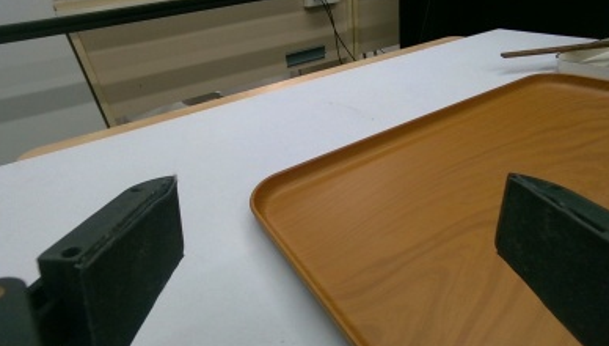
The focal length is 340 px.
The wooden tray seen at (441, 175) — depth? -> About 9.9 in.
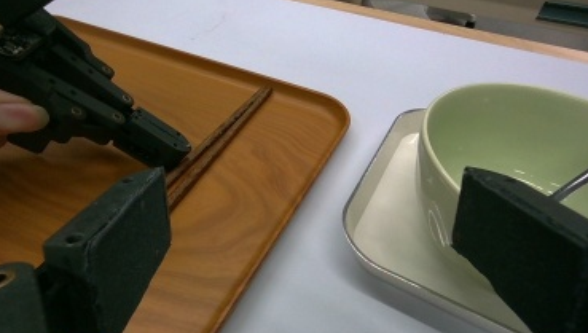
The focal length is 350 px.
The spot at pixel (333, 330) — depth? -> About 6.3 in.
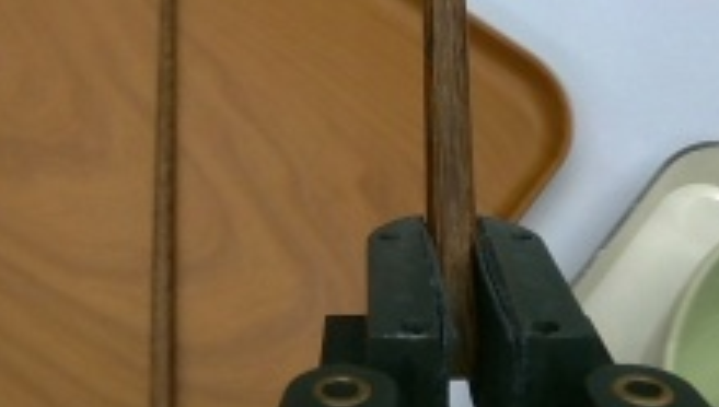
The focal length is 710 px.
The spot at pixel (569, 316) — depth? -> About 3.2 in.
